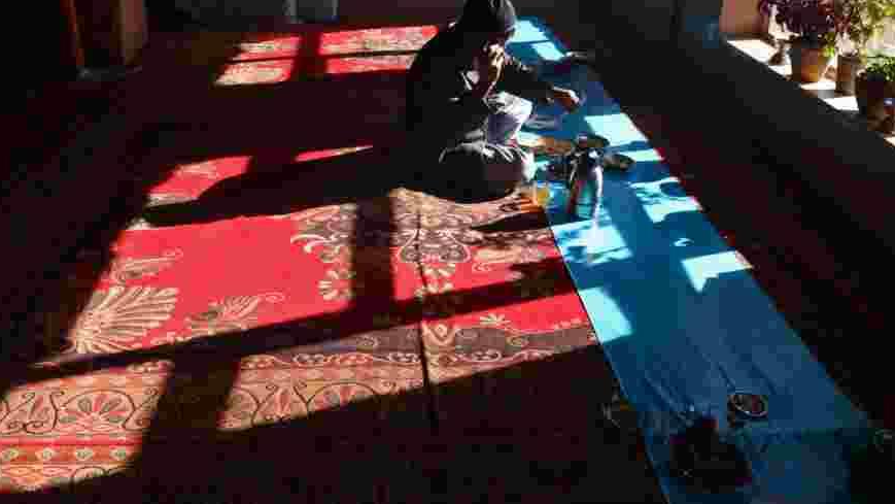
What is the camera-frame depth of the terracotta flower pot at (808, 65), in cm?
451.2
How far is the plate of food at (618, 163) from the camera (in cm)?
437.9
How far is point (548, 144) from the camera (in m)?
4.508
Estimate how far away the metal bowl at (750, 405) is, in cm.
247.5
